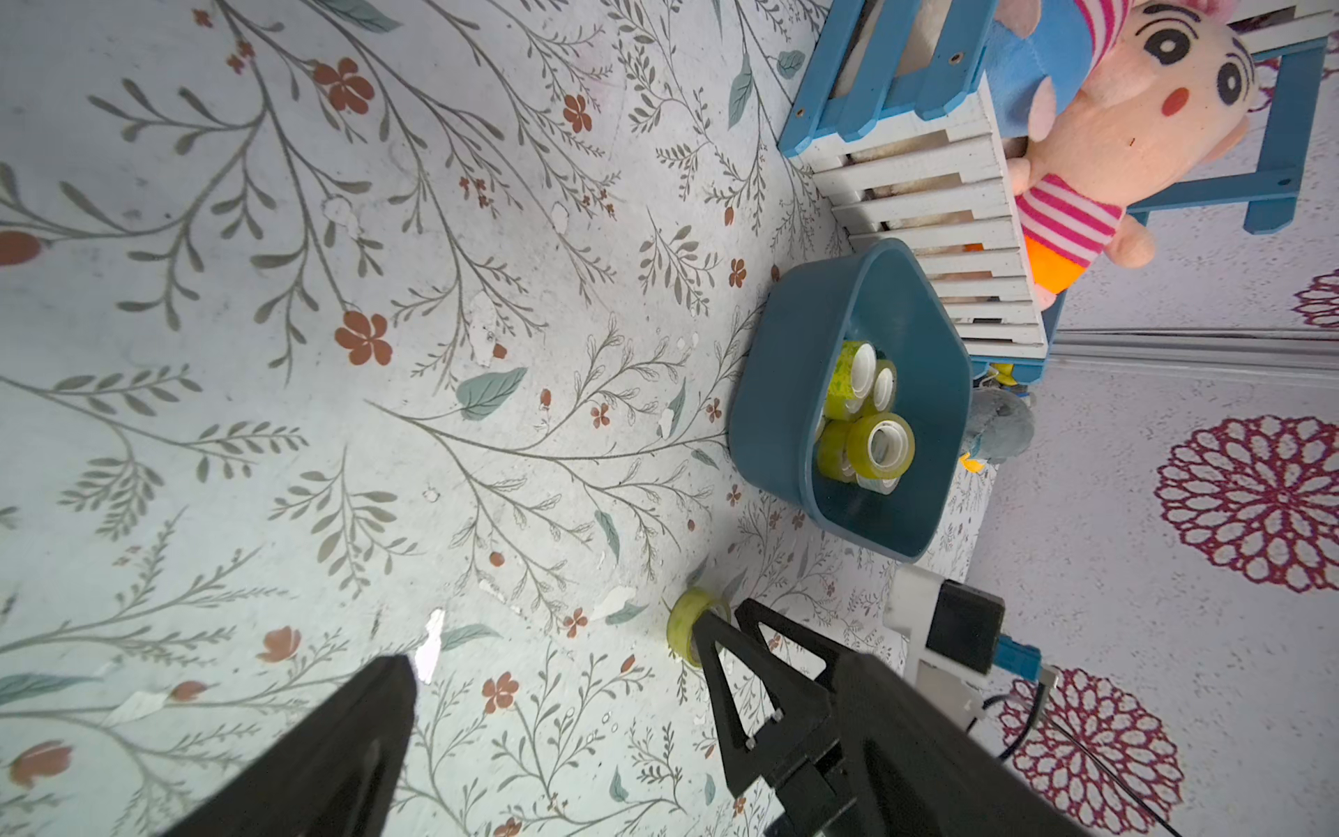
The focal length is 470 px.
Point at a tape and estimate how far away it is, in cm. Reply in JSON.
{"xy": [881, 443], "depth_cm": 38.1}
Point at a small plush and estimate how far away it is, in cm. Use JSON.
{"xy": [1155, 114], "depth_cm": 29.6}
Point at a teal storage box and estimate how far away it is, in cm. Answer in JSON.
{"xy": [881, 298], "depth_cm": 34.2}
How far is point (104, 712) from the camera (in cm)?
14.0
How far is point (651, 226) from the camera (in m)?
0.240
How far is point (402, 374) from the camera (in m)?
0.177
